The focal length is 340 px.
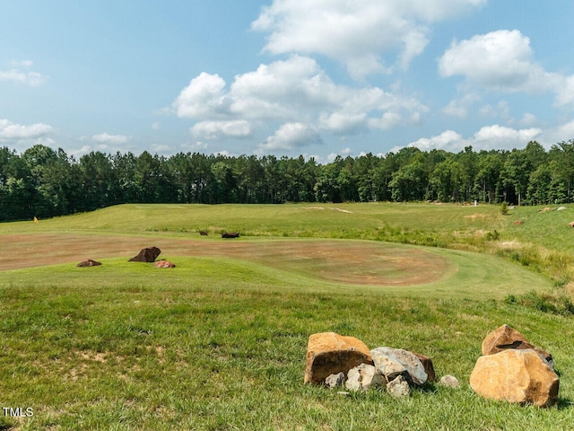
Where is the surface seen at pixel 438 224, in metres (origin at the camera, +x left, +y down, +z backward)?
(-29.21, 1.82, -66.31)

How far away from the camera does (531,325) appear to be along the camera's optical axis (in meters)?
15.0

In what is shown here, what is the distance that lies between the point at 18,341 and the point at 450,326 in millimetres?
14570

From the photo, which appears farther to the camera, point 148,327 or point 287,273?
point 287,273

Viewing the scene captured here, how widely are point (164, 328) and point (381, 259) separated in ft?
82.7

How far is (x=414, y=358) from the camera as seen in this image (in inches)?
312

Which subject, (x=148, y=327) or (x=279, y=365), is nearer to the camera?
(x=279, y=365)

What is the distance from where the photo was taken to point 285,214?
262 ft

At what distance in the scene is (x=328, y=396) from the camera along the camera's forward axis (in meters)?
7.06

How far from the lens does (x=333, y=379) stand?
296 inches

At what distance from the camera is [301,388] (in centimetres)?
759

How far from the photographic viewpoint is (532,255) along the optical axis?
33.5 meters

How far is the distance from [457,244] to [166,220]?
5467 centimetres

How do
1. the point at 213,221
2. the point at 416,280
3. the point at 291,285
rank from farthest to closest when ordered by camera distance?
the point at 213,221 > the point at 416,280 > the point at 291,285

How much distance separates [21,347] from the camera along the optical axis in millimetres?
8891

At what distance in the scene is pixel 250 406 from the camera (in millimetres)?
6750

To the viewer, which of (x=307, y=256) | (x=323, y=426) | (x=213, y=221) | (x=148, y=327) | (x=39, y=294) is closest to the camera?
(x=323, y=426)

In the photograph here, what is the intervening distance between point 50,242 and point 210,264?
1029 inches

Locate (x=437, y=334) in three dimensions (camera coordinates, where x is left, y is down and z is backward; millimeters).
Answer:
(-5542, 4384, -12656)

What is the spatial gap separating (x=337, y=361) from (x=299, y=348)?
278 cm

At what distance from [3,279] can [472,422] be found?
21653mm

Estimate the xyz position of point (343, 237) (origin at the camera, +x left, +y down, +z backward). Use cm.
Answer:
(-824, 318, -4962)

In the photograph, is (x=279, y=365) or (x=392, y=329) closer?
(x=279, y=365)
